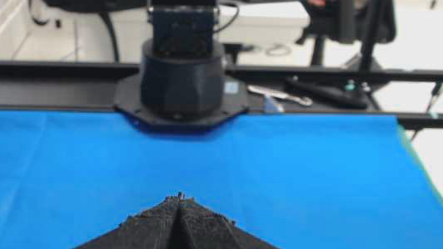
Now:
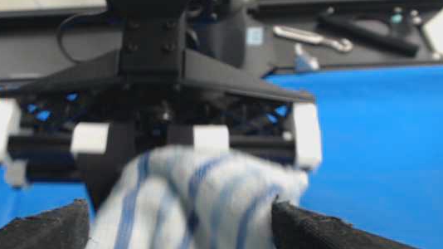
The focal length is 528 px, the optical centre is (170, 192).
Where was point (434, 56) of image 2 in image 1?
[380, 112]
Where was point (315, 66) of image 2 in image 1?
[281, 110]
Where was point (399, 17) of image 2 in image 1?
[352, 86]
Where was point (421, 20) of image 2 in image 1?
[370, 89]
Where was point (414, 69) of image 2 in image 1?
[362, 117]
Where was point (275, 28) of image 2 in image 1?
[249, 87]
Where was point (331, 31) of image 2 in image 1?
[296, 92]
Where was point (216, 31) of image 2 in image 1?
[200, 70]
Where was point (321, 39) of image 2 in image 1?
[287, 96]
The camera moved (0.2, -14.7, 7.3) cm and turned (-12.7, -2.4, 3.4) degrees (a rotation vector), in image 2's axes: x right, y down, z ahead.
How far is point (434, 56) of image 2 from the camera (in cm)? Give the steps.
In image 1: (380, 112)
Lens distortion: small
Corrected for the turn = (380, 112) rotated by (12.7, 2.4, -3.4) degrees = (412, -31)
Parallax in y = -31 - 56 = -87 px
Pixels from centre = -31 - 192 = -223 px
Depth = (focal length * move down - pixels from centre * move ahead) / parallax = (528 * (-14.7) - (-223) * 7.3) / (-87) = (-7761.6 - (-1627.9)) / (-87) = -6133.7 / (-87) = 70.5 cm
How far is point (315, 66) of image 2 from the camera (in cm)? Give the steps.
In image 1: (281, 110)
Lens distortion: small
Corrected for the turn = (281, 110) rotated by (12.7, 2.4, -3.4) degrees = (303, -26)
Parallax in y = -26 - 66 = -92 px
Pixels from centre = -26 - 192 = -218 px
Depth = (focal length * move down - pixels from centre * move ahead) / parallax = (528 * (-14.7) - (-218) * 7.3) / (-92) = (-7761.6 - (-1591.4)) / (-92) = -6170.2 / (-92) = 67.1 cm
